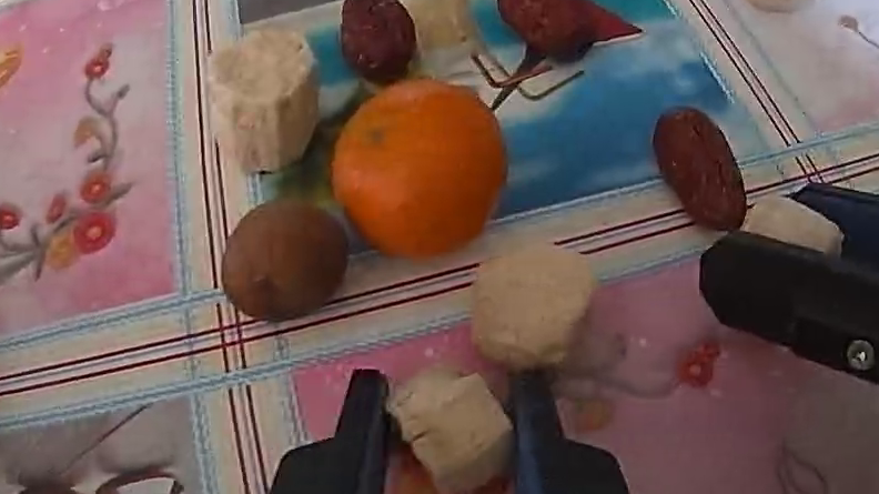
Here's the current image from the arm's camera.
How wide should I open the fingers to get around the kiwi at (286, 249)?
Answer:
about 1 inch
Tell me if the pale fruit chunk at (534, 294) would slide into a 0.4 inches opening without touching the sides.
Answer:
no
